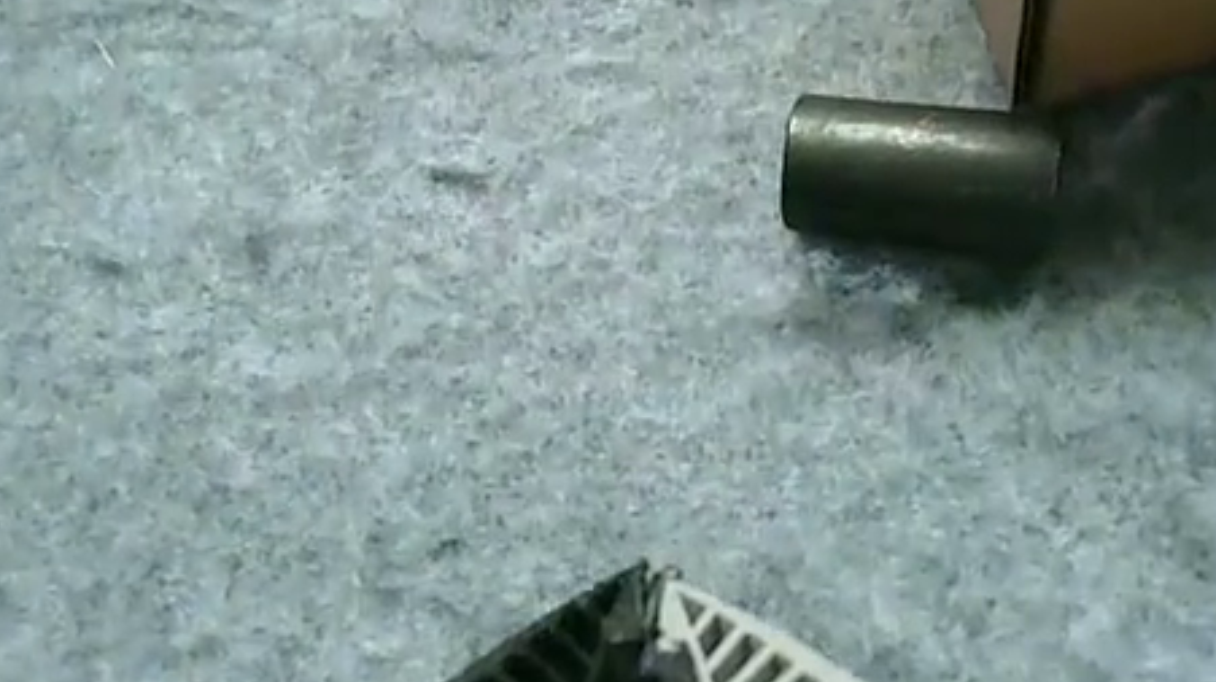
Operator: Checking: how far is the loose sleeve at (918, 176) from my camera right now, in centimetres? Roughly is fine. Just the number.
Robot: 15
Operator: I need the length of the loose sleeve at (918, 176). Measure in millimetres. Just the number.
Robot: 34
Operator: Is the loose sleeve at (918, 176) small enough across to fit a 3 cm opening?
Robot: Yes.
